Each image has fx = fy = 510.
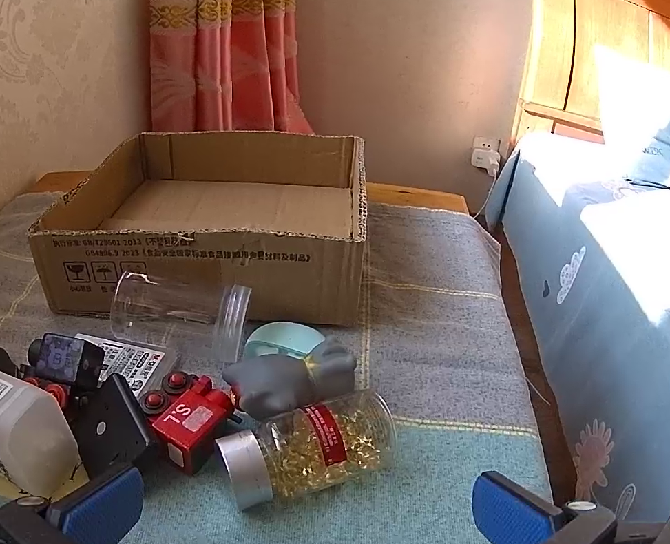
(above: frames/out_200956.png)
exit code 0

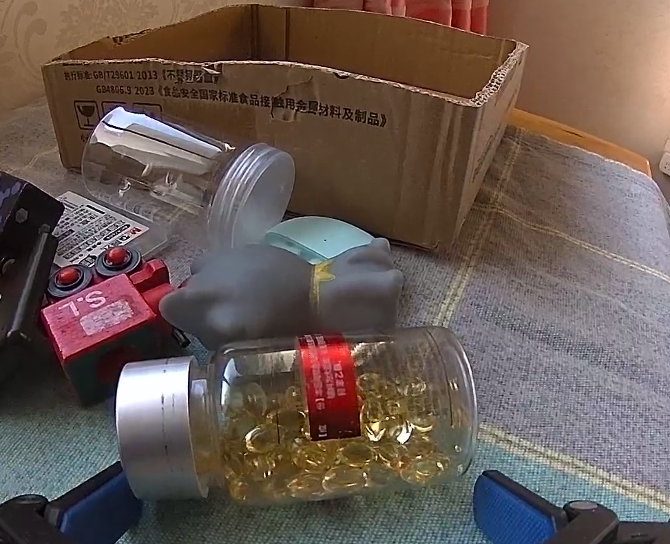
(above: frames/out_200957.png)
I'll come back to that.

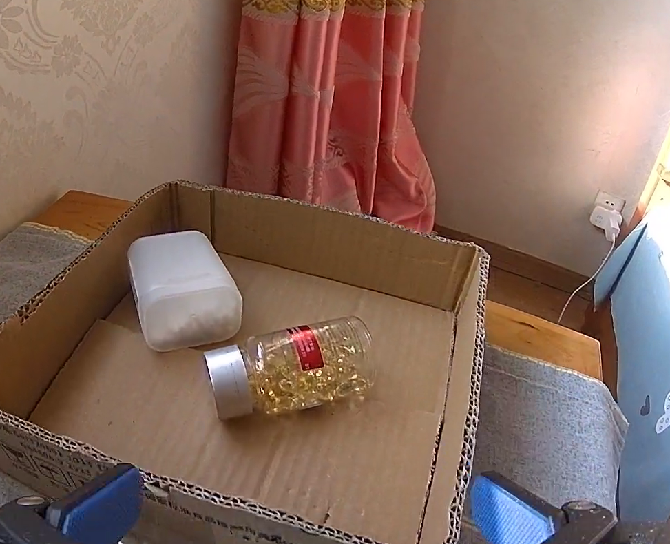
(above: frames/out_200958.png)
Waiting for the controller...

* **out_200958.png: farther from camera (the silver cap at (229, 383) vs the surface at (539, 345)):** The surface at (539, 345).
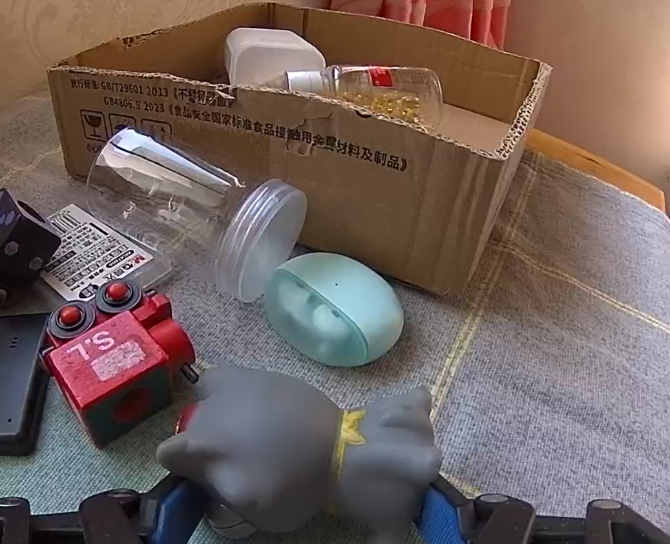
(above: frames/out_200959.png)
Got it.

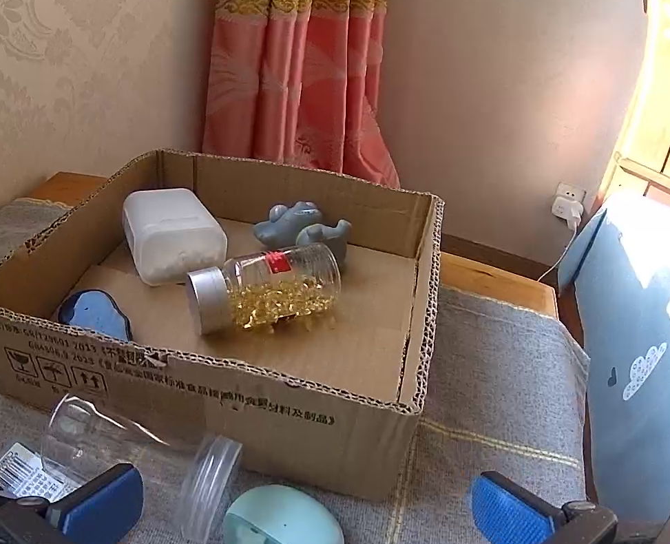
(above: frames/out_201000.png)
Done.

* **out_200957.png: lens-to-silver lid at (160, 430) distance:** 11.4 centimetres.
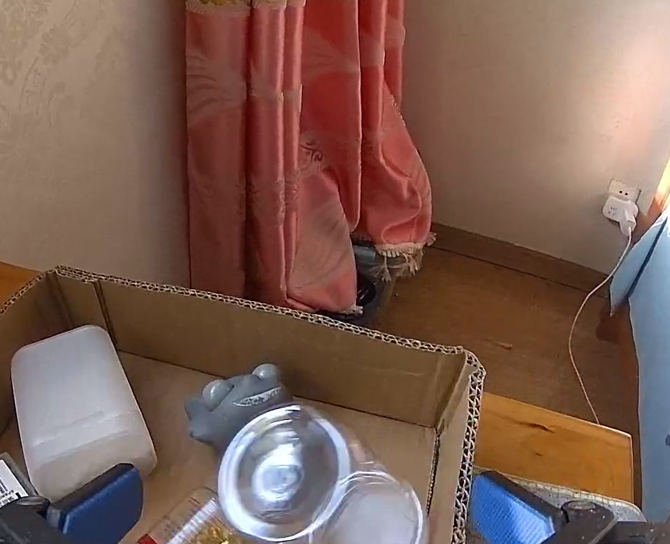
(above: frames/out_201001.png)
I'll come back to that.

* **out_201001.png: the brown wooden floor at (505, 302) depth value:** 125.2 centimetres.
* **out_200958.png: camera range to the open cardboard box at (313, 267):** 40.5 centimetres.
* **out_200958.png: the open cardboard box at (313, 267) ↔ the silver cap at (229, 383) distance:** 16.8 centimetres.
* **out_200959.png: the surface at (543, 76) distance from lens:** 32.1 centimetres.
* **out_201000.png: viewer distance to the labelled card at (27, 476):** 22.0 centimetres.
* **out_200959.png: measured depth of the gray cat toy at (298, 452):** 11.2 centimetres.
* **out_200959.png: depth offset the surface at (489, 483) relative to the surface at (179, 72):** -18.8 centimetres.
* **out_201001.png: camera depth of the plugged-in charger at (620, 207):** 114.4 centimetres.
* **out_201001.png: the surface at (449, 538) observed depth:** 16.9 centimetres.
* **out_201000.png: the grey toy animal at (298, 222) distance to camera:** 39.0 centimetres.
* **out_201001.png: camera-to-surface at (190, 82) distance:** 69.7 centimetres.
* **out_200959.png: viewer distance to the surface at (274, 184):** 20.4 centimetres.
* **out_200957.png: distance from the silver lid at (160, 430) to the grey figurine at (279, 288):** 5.9 centimetres.
